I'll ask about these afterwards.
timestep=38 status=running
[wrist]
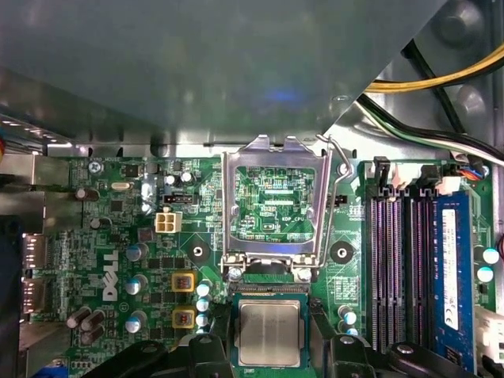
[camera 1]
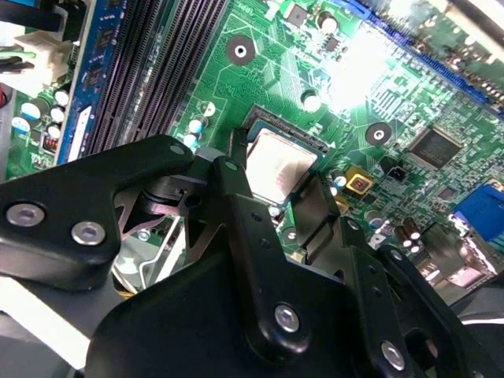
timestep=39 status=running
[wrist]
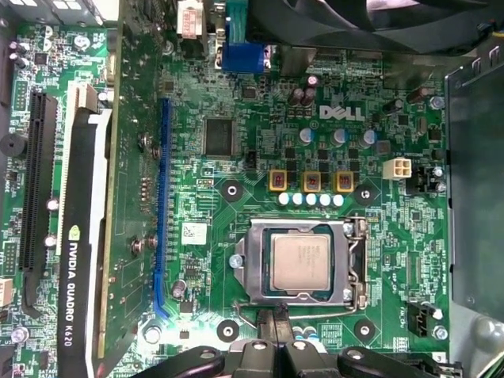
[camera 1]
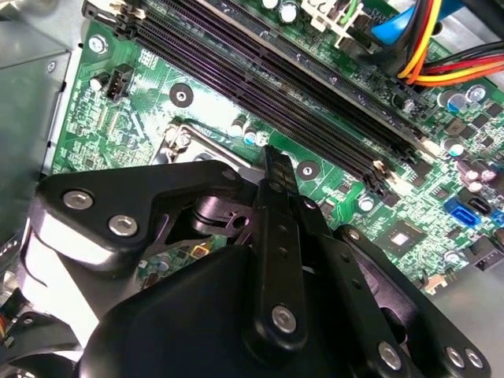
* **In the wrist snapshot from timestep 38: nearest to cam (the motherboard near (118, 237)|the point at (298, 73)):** The point at (298, 73)
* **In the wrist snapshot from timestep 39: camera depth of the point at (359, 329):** 6.8 in
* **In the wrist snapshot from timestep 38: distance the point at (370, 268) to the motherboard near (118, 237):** 5.3 in
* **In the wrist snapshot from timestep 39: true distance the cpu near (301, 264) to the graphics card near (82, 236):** 4.3 in
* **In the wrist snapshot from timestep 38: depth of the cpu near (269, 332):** 5.9 in
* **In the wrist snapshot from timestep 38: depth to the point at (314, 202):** 5.9 in
